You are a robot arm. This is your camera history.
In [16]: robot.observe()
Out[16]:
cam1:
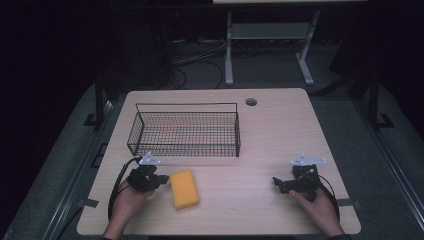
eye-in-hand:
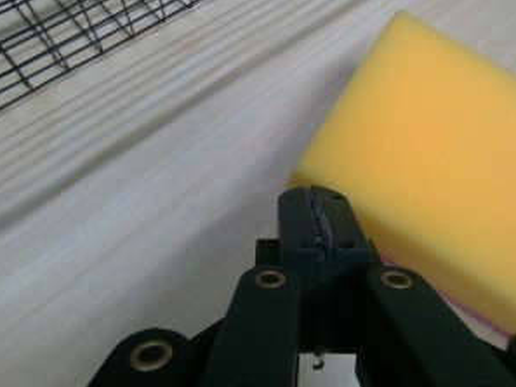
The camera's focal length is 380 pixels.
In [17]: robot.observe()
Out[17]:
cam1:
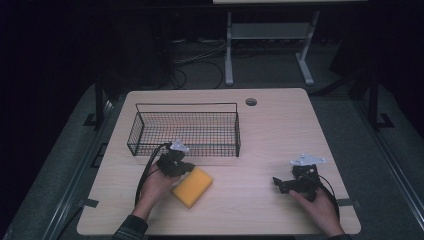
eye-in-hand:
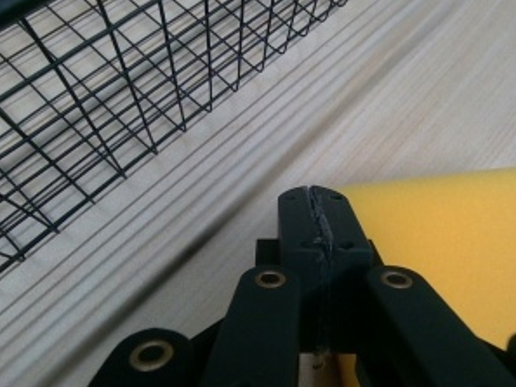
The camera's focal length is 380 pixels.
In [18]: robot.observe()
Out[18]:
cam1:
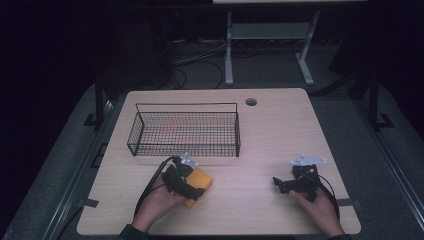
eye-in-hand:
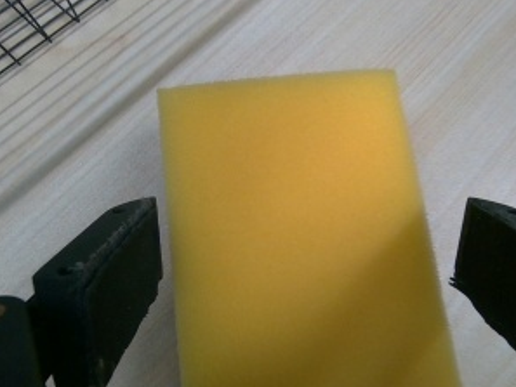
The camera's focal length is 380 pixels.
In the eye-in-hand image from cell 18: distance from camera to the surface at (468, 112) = 144 millimetres.
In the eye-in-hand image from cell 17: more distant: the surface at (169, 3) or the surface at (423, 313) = The surface at (169, 3).
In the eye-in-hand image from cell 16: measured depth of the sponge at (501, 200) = 109 millimetres.
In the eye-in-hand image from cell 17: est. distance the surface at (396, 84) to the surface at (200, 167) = 91 millimetres.
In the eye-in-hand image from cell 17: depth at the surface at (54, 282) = 123 millimetres.
